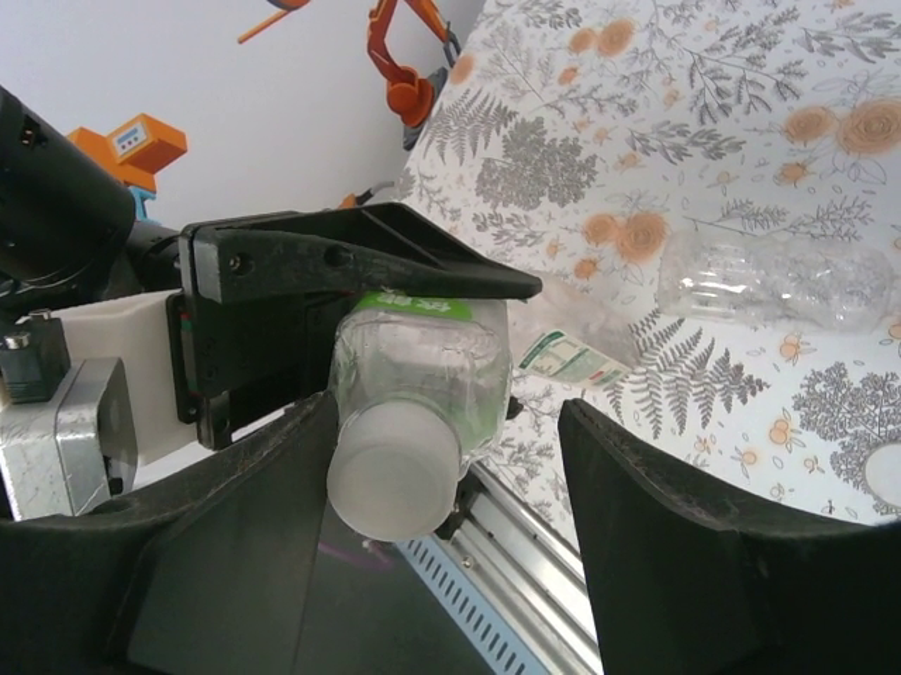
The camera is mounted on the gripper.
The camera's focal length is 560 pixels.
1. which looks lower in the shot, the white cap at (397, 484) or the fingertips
the white cap at (397, 484)
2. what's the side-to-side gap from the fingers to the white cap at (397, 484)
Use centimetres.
left by 1.1 cm
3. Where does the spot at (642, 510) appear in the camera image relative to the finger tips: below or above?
below
